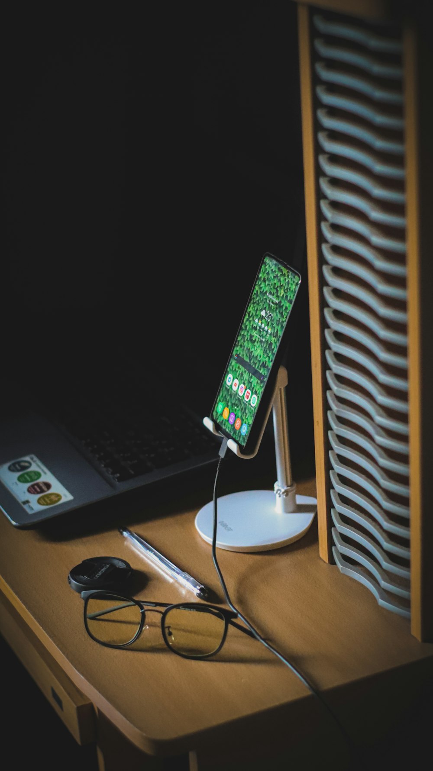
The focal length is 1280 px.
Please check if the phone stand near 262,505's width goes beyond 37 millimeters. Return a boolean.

true

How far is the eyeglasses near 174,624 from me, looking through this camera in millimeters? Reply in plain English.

About 984 millimeters.

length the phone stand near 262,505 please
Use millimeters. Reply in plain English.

About 157 millimeters, I think.

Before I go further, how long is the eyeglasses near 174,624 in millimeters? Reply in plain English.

I make the eyeglasses near 174,624 about 130 millimeters.

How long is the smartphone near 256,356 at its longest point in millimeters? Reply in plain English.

162 millimeters, roughly.

